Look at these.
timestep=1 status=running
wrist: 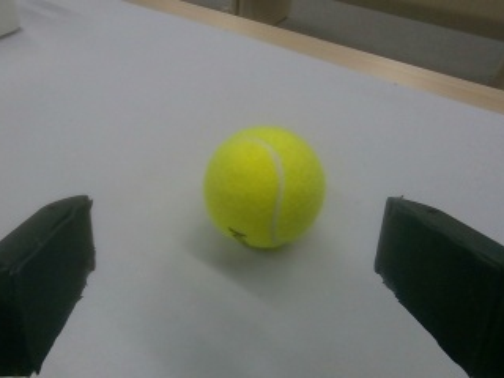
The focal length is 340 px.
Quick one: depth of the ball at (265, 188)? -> 16.7 centimetres
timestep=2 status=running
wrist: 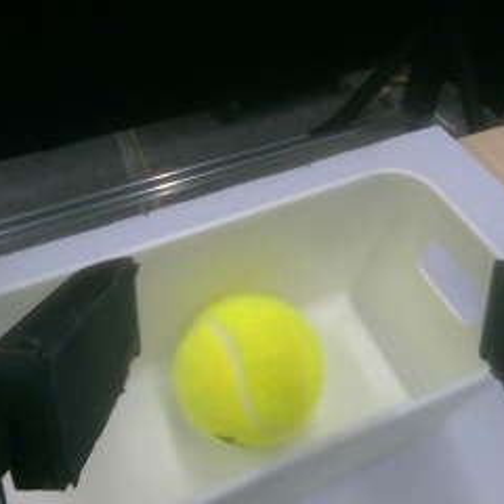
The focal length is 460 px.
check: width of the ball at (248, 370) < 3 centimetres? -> no
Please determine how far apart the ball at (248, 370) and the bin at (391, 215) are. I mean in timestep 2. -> 10.0 centimetres
